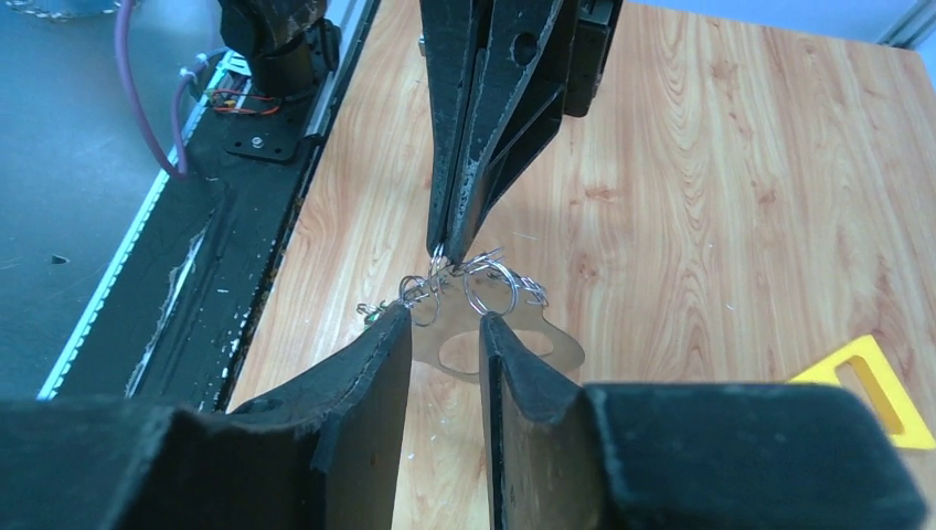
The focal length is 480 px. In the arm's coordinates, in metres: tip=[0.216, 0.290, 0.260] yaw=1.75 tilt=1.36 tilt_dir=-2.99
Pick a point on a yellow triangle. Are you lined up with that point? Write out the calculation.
Yellow triangle: at (899, 414)
Where the gripper would land if lowered straight down: (418, 432)
Error right in the image ≈ 0.392 m
Error up in the image ≈ 0.016 m
Image right, in the arm's axes = (cos(yaw), sin(yaw)) = (cos(1.75), sin(1.75)) = (-0.178, 0.984)
Image up, in the arm's axes = (-sin(yaw), cos(yaw)) = (-0.984, -0.178)
Move = error right * image right + error up * image up = 0.392 * (-0.178, 0.984) + 0.016 * (-0.984, -0.178) = (-0.086, 0.383) m
Goal = tip + move = (0.216, 0.290) + (-0.086, 0.383) = (0.130, 0.673) m
Distance to move = sqrt((-0.086)^2 + 0.383^2) = 0.393 m
Lined up (within 0.02 m)? 0.393 >= 0.02, so no
